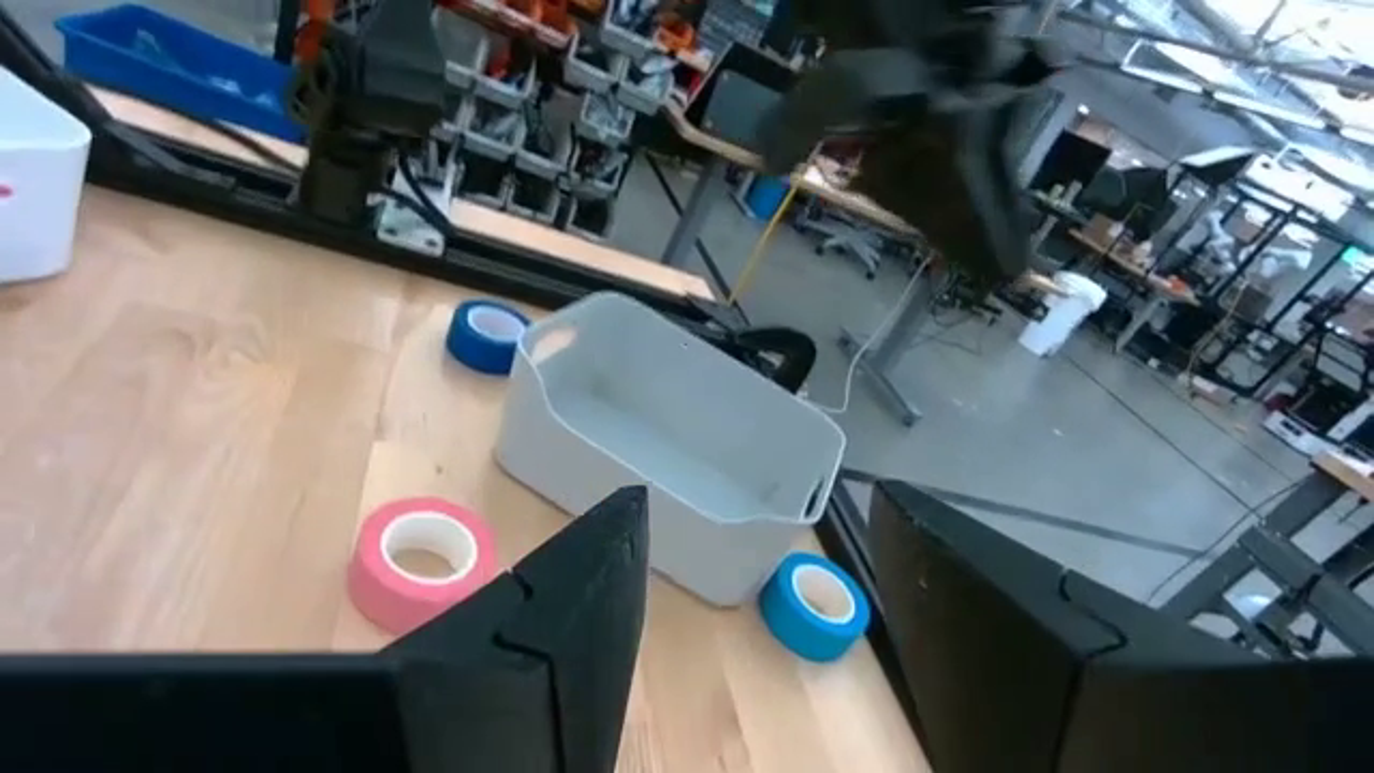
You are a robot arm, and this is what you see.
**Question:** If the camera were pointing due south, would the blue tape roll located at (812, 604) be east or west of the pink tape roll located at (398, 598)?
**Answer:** west

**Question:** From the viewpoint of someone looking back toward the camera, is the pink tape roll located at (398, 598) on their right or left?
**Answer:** right

